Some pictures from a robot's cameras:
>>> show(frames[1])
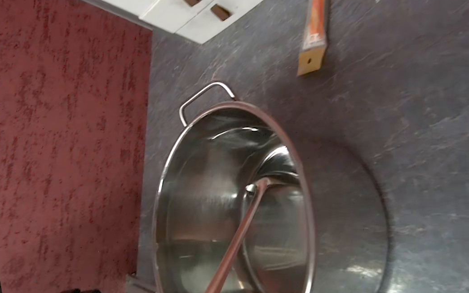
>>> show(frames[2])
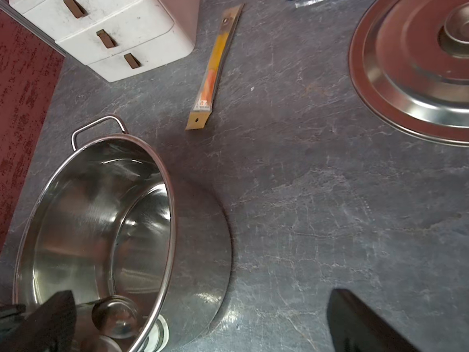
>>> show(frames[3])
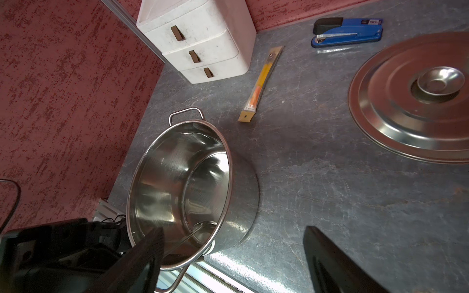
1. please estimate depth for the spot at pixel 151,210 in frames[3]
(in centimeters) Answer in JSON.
{"answer_cm": 40.0}
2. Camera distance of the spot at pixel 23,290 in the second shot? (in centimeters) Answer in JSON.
{"answer_cm": 33.3}
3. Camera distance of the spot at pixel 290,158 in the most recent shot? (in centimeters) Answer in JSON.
{"answer_cm": 39.8}
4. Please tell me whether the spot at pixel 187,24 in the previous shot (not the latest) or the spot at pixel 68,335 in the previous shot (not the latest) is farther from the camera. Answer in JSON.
{"answer": "spot at pixel 187,24 in the previous shot (not the latest)"}
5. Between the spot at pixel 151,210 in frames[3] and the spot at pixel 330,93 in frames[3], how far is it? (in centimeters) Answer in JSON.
{"answer_cm": 51.7}
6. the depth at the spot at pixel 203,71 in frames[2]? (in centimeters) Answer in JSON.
{"answer_cm": 53.3}
